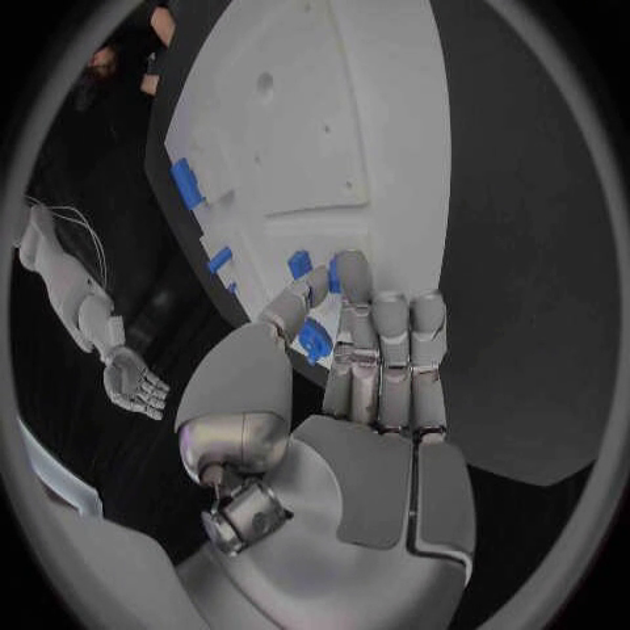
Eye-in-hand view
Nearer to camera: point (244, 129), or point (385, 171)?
point (385, 171)
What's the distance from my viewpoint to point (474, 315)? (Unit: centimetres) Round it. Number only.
11
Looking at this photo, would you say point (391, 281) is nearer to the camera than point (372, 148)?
no
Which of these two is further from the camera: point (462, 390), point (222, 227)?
point (222, 227)
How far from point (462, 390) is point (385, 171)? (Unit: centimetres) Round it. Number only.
20
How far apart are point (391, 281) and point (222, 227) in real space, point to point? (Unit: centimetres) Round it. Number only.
25
